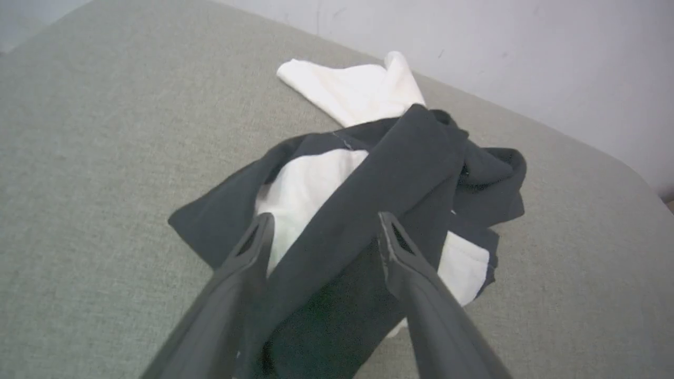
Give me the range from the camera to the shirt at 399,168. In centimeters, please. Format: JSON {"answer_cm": 15.6}
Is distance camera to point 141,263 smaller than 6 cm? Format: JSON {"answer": false}
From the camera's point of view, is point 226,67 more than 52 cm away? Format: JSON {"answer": false}
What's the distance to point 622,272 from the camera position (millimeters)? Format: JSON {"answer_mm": 275}
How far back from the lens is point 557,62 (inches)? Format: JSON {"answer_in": 21.3}
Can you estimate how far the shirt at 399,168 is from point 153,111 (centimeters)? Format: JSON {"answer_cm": 19.8}
